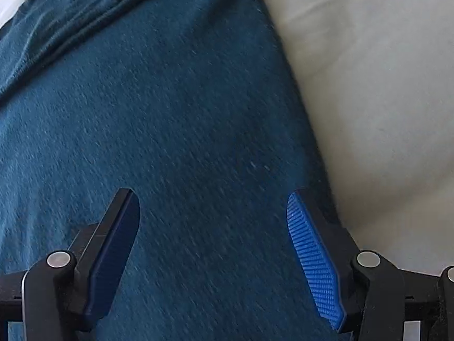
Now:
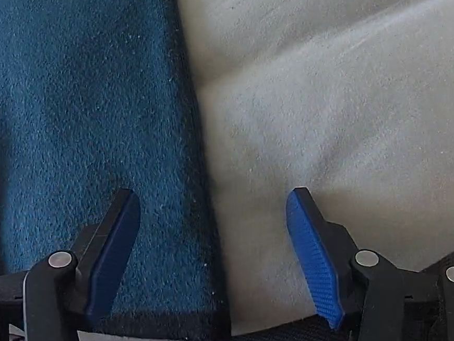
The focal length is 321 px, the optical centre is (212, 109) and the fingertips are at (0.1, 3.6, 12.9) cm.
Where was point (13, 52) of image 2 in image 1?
[89, 156]
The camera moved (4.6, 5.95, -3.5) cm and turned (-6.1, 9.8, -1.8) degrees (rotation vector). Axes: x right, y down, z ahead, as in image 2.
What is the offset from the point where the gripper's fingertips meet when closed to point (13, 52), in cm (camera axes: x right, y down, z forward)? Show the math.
In image 1: (89, 156)
Lens distortion: too large to triangulate
Estimated depth ≈ 24.4 cm
Right of the camera ≈ -17.7 cm
Down from the camera ≈ -5.1 cm
Offset = (right, down, depth) − fingertips = (-17.7, -5.1, 24.4) − (0.1, 3.6, 12.9) = (-17.8, -8.7, 11.5) cm
Between the fingers? no
